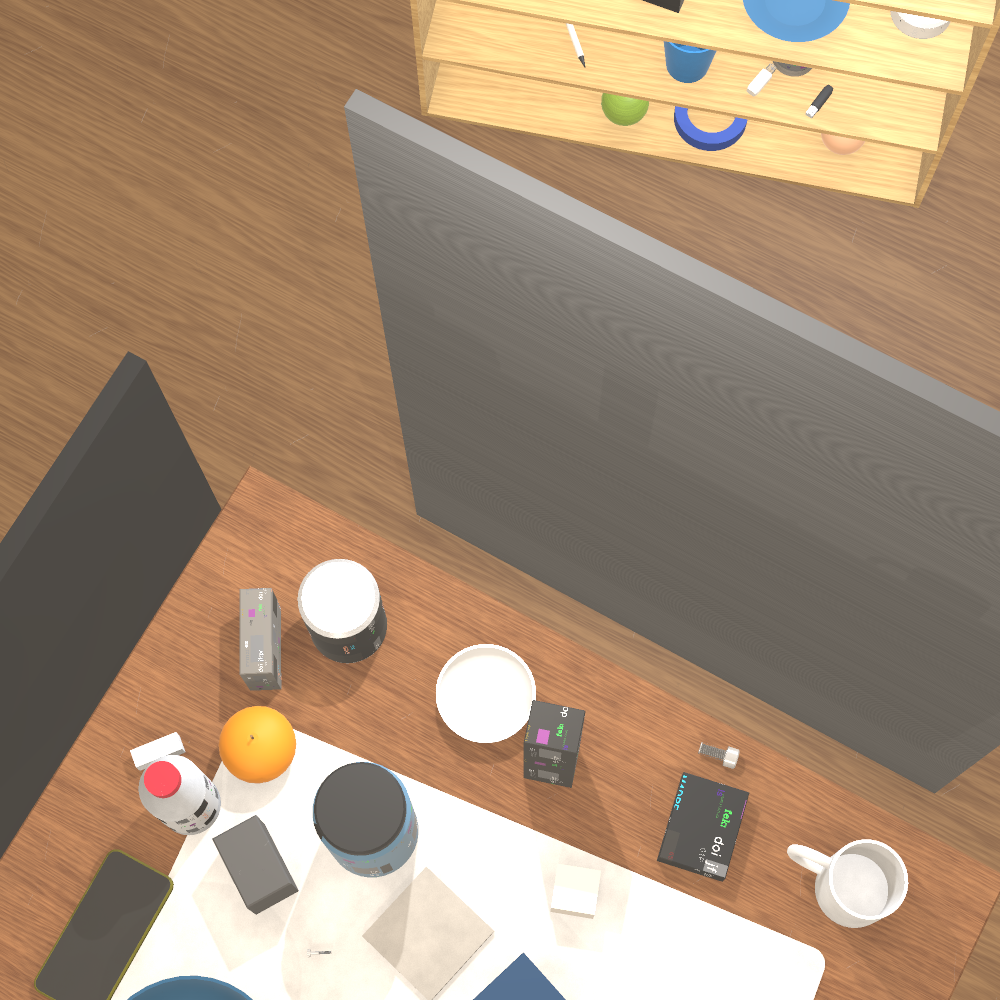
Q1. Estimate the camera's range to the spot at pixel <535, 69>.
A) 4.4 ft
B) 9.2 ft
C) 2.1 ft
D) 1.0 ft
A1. B) 9.2 ft

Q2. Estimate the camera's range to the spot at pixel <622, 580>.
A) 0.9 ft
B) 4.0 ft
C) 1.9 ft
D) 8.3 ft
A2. D) 8.3 ft

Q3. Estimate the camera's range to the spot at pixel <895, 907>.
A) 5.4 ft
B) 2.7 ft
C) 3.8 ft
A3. A) 5.4 ft

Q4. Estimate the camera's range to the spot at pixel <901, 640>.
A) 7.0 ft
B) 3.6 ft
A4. A) 7.0 ft

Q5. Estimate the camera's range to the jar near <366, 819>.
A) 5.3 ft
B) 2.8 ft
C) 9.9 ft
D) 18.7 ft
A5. A) 5.3 ft

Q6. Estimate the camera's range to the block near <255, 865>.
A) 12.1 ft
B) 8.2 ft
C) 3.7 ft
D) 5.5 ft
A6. D) 5.5 ft

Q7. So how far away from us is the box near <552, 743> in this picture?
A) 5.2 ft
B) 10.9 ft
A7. A) 5.2 ft

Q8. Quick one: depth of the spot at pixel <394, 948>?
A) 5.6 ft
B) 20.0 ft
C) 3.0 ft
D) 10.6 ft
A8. A) 5.6 ft

